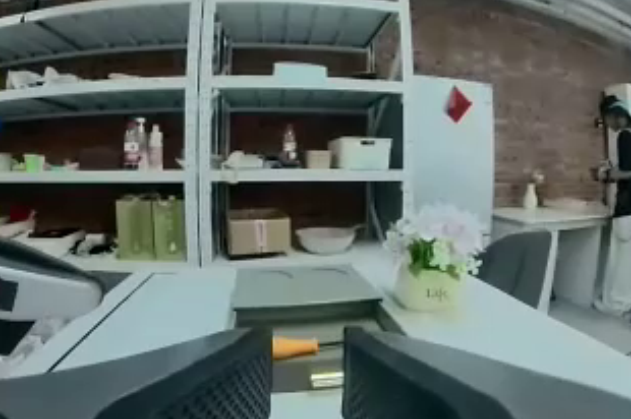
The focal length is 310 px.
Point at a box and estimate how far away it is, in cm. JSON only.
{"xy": [255, 232], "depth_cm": 135.2}
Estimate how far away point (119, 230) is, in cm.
128.4
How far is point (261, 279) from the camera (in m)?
0.549
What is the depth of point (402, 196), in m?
1.430
